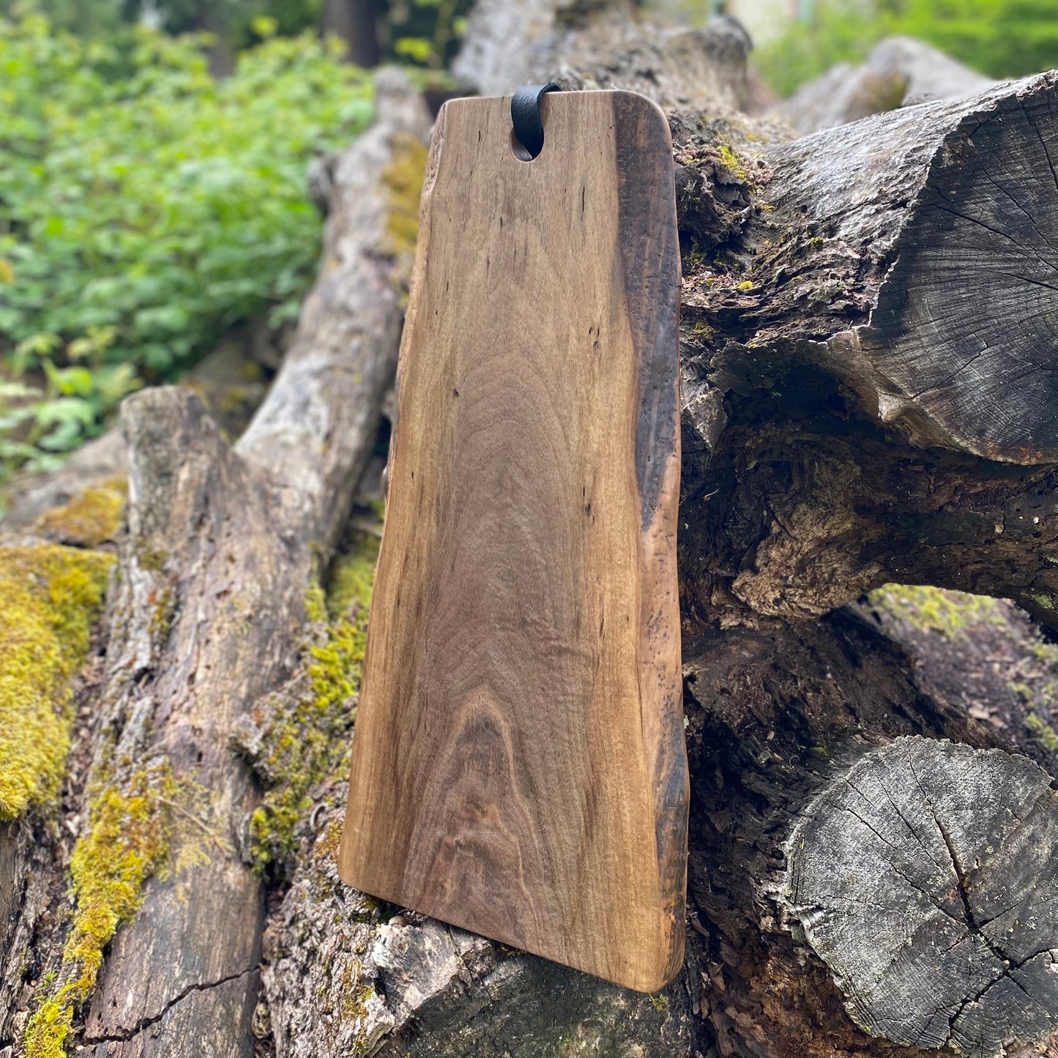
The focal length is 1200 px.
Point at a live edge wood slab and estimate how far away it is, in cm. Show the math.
Position in the image: (535, 549)
Endpoints: (529, 949), (548, 99)
Size in pixels = sqrt((548 - 529)^2 + (949 - 99)^2) = 850 px
Actual size ≈ 47.4 cm
Depth = focal length * actual size / size in pixels = 1200 * 47.4 / 850 = 66.9 cm
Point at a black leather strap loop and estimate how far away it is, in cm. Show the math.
Position in the image: (530, 116)
Endpoints: (529, 156), (534, 85)
Size in pixels = sqrt((534 - 529)^2 + (156 - 85)^2) = 71 px
Actual size ≈ 4.0 cm
Depth = focal length * actual size / size in pixels = 1200 * 4.0 / 71 = 67.6 cm
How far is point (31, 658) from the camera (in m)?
0.872
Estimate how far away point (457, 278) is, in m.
0.701
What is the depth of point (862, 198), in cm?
69.4
